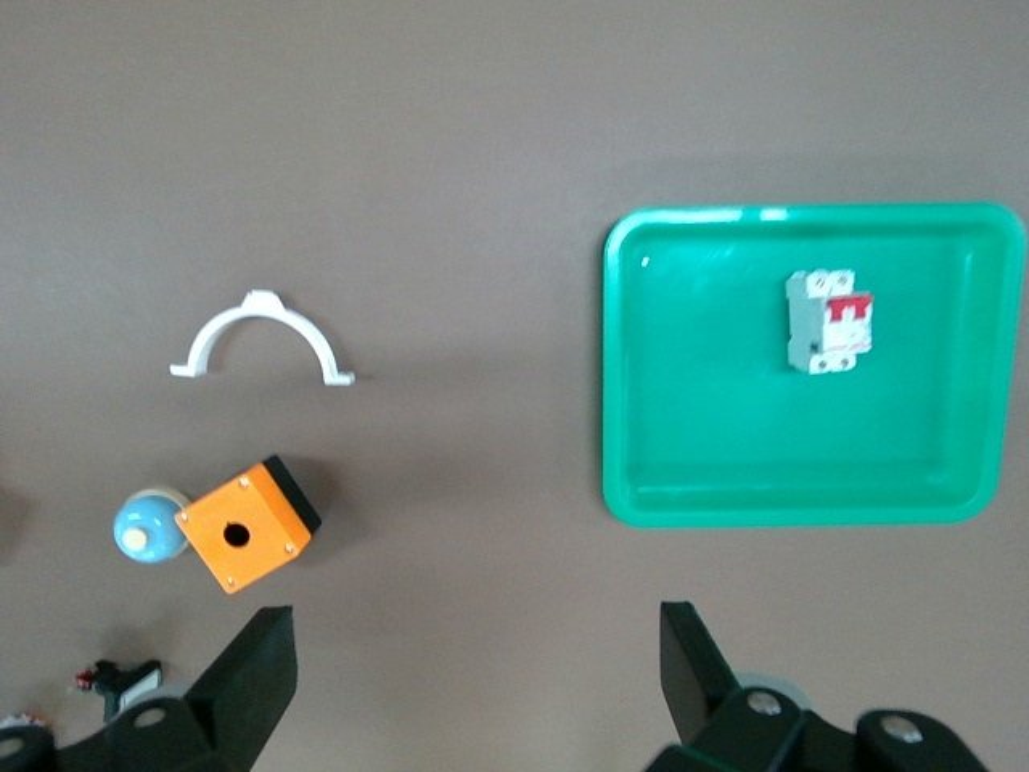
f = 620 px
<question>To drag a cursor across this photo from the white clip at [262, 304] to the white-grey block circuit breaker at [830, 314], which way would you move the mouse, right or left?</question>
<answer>right</answer>
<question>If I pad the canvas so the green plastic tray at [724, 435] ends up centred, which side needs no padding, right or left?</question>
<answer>left</answer>
